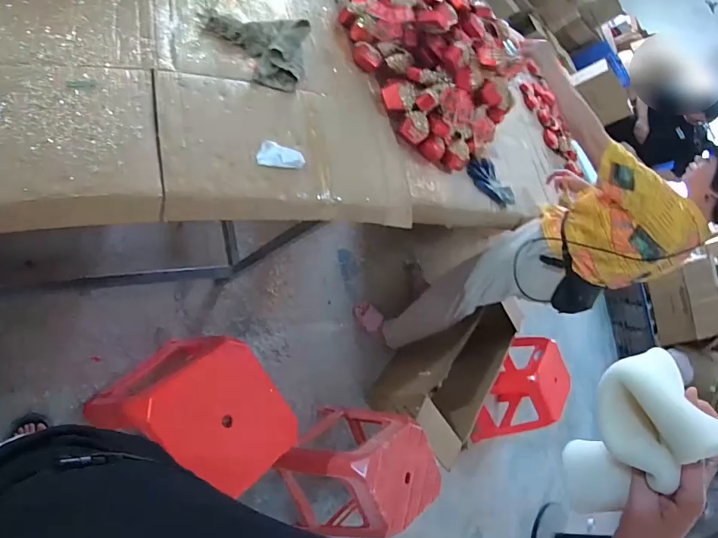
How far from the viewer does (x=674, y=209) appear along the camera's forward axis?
98.8cm

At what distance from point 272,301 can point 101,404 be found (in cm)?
67.7

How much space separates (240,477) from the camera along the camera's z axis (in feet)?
3.103

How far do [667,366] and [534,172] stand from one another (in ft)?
5.214

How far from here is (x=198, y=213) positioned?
0.725 metres

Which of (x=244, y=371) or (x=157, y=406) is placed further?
(x=244, y=371)

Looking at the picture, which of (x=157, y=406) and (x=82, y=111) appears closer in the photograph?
(x=82, y=111)

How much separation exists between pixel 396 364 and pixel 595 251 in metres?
0.884

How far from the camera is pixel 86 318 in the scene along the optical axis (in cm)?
118.1

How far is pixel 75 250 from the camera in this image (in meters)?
1.161

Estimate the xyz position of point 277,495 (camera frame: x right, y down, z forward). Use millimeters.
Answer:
(-245, 701, 1309)

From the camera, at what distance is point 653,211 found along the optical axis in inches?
39.26

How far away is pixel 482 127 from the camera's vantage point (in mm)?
1241

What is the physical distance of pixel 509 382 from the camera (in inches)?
85.07

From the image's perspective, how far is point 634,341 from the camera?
3.545 m

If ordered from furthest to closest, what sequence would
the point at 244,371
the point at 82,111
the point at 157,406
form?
the point at 244,371
the point at 157,406
the point at 82,111

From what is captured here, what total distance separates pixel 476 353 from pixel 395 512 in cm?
105.3

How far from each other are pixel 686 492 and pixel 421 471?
3.500 feet

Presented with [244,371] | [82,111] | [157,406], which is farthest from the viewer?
[244,371]

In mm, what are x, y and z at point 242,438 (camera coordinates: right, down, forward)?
(-255, 373, 960)

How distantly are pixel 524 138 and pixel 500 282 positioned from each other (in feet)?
2.502

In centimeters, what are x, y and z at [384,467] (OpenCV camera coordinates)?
(7.5, 51.1, 113.2)
